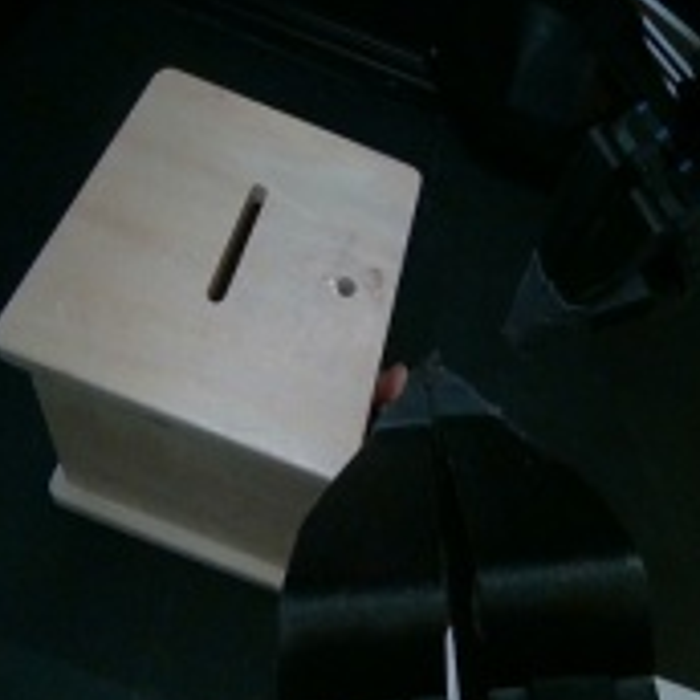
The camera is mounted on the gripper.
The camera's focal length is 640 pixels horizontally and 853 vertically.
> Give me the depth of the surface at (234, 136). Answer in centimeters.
~30.8 cm
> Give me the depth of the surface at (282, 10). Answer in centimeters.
~51.8 cm
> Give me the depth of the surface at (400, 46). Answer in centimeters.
~52.3 cm
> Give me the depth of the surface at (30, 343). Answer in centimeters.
~24.8 cm
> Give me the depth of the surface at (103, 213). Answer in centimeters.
~27.8 cm
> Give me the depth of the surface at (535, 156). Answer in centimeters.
~46.9 cm
